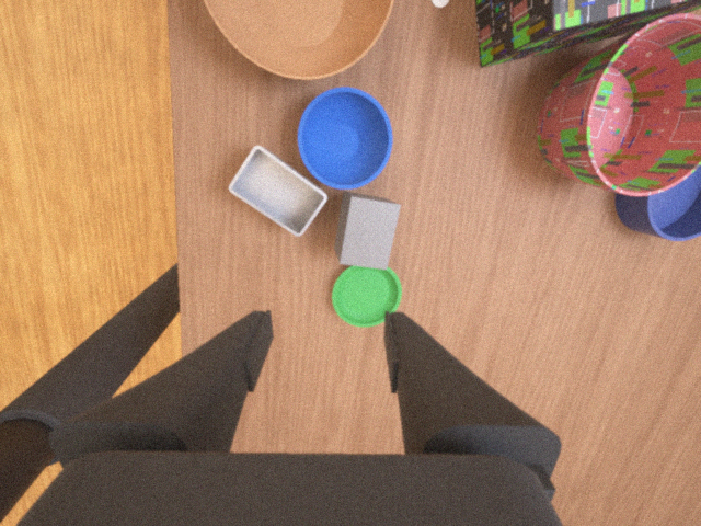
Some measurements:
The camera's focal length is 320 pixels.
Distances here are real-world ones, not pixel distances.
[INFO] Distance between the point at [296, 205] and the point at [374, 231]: 9.8 centimetres
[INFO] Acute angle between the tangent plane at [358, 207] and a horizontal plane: 0 degrees
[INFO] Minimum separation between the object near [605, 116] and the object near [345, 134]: 17.3 centimetres
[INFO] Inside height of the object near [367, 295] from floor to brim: 1.0 centimetres
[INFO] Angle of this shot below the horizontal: 70 degrees
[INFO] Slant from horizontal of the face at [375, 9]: 57 degrees
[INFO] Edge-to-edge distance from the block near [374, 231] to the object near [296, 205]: 2.2 centimetres
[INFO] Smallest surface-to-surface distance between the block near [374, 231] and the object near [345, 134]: 0.5 centimetres
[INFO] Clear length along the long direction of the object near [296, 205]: 7.7 centimetres
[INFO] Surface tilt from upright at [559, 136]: 10 degrees
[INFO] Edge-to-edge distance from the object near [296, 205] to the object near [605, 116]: 24.8 centimetres
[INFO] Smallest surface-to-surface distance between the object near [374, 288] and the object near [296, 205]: 7.1 centimetres
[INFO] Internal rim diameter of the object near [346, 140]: 8.6 centimetres
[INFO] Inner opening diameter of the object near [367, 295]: 7.8 centimetres
